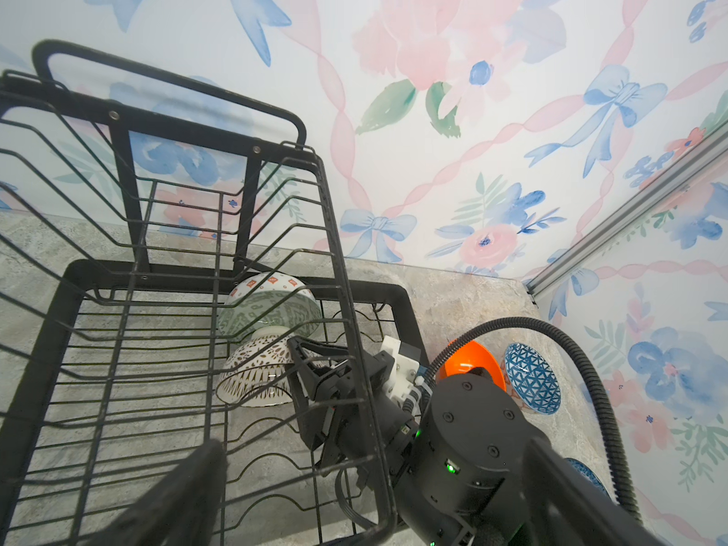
The estimated depth of the green bowl at (x=271, y=306) from the camera is 35 centimetres.
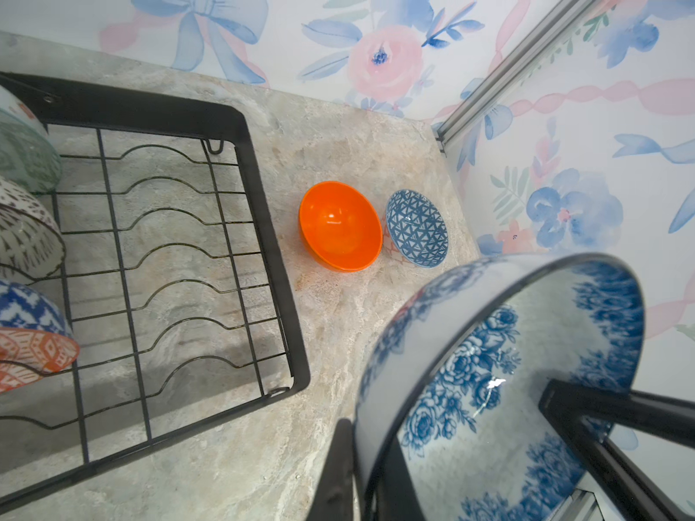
The estimated depth of the blue geometric bowl at (x=417, y=228) from the camera is 47 centimetres.
